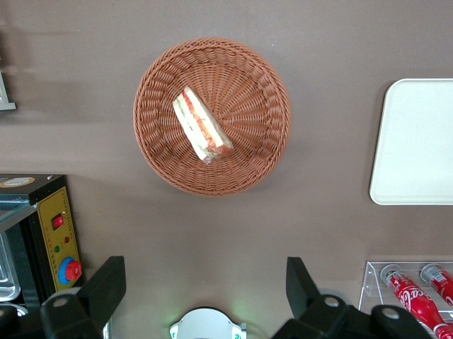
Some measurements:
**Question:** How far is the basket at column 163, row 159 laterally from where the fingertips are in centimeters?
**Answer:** left by 11.8 cm

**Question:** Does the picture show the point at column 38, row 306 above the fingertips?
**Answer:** no

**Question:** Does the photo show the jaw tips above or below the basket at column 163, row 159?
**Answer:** below

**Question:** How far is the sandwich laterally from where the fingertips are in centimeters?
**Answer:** left by 3.3 cm

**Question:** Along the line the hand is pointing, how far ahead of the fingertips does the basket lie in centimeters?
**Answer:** approximately 40.3 cm

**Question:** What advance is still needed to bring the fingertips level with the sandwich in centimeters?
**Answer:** approximately 32.9 cm

